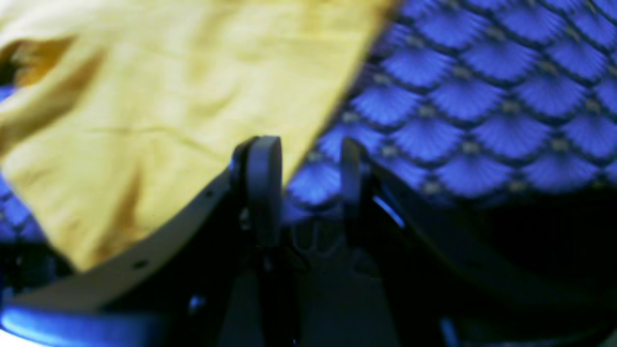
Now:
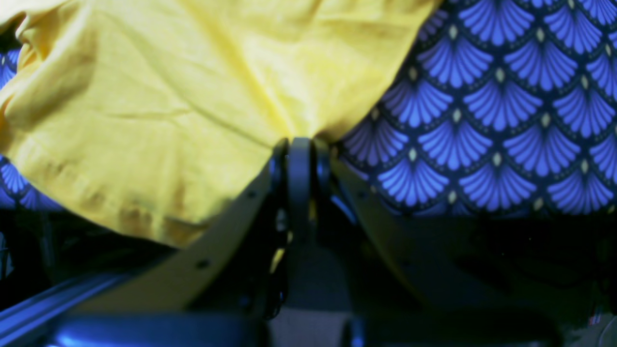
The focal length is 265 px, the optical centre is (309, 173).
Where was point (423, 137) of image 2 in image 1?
[395, 133]
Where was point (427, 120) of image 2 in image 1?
[396, 118]
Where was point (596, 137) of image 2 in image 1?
[561, 116]
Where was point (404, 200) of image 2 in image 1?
hidden
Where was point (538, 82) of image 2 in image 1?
[495, 73]
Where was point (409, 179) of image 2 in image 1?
hidden
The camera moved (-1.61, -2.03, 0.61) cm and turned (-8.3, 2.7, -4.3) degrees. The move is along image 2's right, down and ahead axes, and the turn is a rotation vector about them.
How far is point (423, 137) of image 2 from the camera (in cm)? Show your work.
In image 1: (395, 133)
Lens distortion: small
Corrected for the turn = (395, 133) rotated by (8.3, -2.7, 4.3) degrees = (388, 100)
Disparity in y = 100 - 137 = -37 px
Pixels from centre = 100 - 173 = -73 px
Depth = (focal length × move down - pixels from centre × move ahead) / disparity = (265 × (-2.03) - (-73) × 0.61) / (-37) = (-537.95 - (-44.53)) / (-37) = -493.42 / (-37) = 13.3 cm
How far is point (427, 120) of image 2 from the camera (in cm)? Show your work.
In image 1: (396, 118)
Lens distortion: small
Corrected for the turn = (396, 118) rotated by (8.3, -2.7, 4.3) degrees = (391, 84)
Disparity in x = 391 - 427 = -36 px
Pixels from centre = 391 - 309 = 82 px
Depth = (focal length × move right - pixels from centre × move ahead) / disparity = (265 × (-1.61) - 82 × 0.61) / (-36) = (-426.65 - 50.02) / (-36) = -476.67 / (-36) = 13.2 cm
